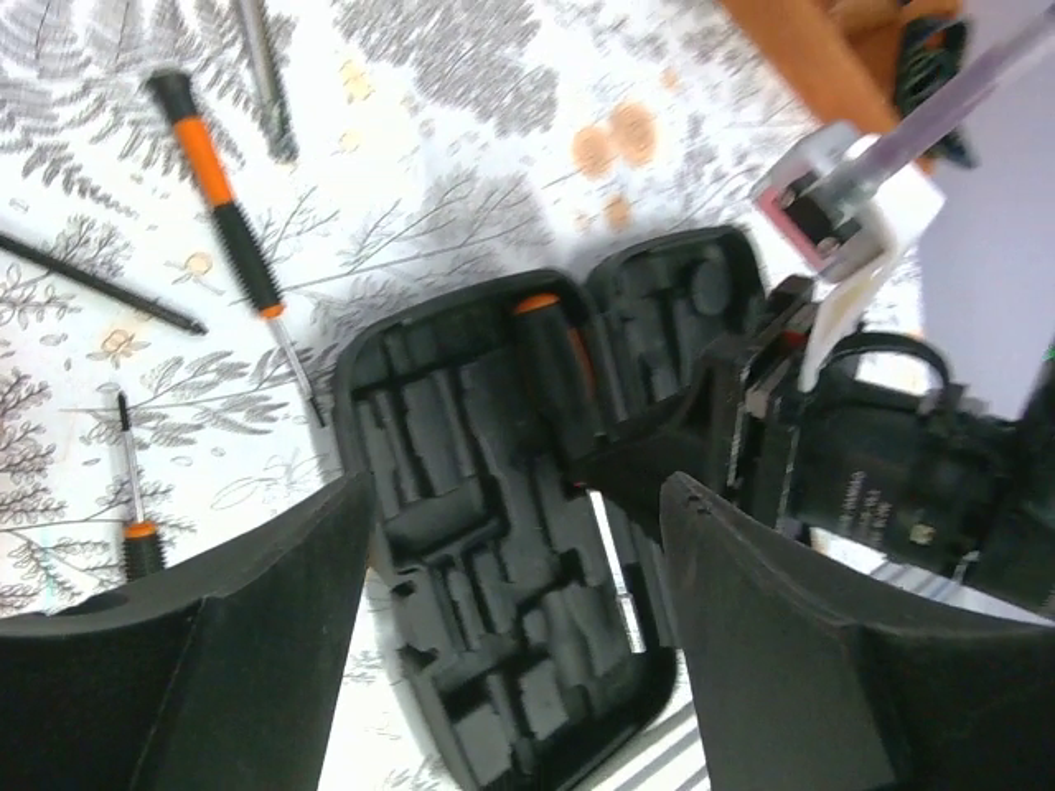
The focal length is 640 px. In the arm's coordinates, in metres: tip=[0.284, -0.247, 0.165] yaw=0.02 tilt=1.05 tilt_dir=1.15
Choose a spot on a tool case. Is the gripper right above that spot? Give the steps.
Tool case: pixel (529, 683)
Going straight down, the gripper lands at: (303, 453)
Offset right in the image ≈ 0.102 m
Offset up in the image ≈ -0.113 m
Image right, in the arm's axes = (cos(yaw), sin(yaw)) = (cos(0.02), sin(0.02)) = (1.000, 0.020)
Image up, in the arm's axes = (-sin(yaw), cos(yaw)) = (-0.020, 1.000)
Move = offset right × image right + offset up × image up = 0.102 × (1.000, 0.020) + (-0.113) × (-0.020, 1.000) = (0.104, -0.111) m
Target = tip + move = (0.284, -0.247) + (0.104, -0.111) = (0.388, -0.358) m
Length of the move = √(0.104² + (-0.111)²) = 0.152 m
Lined up (within 0.02 m)? 0.152 ≥ 0.02, so no
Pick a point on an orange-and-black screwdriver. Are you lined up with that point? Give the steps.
Orange-and-black screwdriver: pixel (144, 552)
Going straight down, the gripper lands at: (303, 453)
Offset right in the image ≈ -0.060 m
Offset up in the image ≈ -0.034 m
Image right, in the arm's axes = (cos(yaw), sin(yaw)) = (cos(0.02), sin(0.02)) = (1.000, 0.020)
Image up, in the arm's axes = (-sin(yaw), cos(yaw)) = (-0.020, 1.000)
Move = offset right × image right + offset up × image up = -0.060 × (1.000, 0.020) + (-0.034) × (-0.020, 1.000) = (-0.059, -0.035) m
Target = tip + move = (0.284, -0.247) + (-0.059, -0.035) = (0.225, -0.282) m
Length of the move = √((-0.059)² + (-0.035)²) = 0.069 m
Lined up (within 0.02 m)? 0.069 ≥ 0.02, so no
